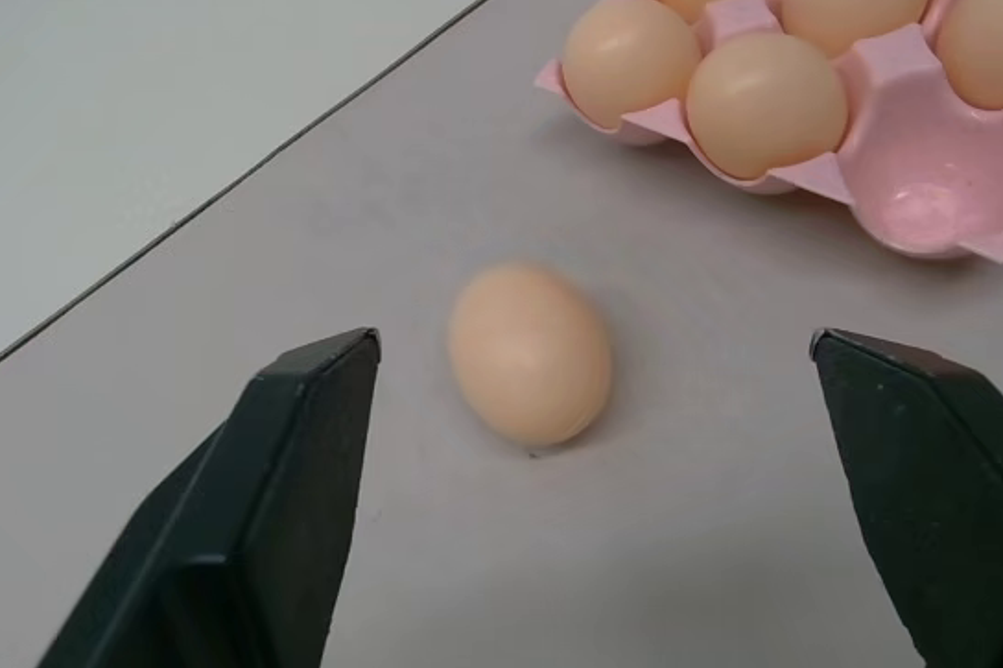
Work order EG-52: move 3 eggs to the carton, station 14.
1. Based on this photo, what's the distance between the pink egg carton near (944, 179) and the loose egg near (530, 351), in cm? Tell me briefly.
About 11.7 centimetres apart.
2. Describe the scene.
A light brown egg lies on a plain grey surface between two dark gripper jaws. At the upper right is a pink carton holding more eggs, with an empty cup visible. A thin dark line crosses the upper left, with a paler area beyond it.
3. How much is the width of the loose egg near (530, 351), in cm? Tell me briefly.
4.5 centimetres, roughly.
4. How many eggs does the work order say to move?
The work order says to move 3 eggs.
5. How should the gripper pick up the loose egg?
Close the jaws slowly and squeeze only lightly so the shell doesn't crack.
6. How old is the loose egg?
Can't tell from the photo.
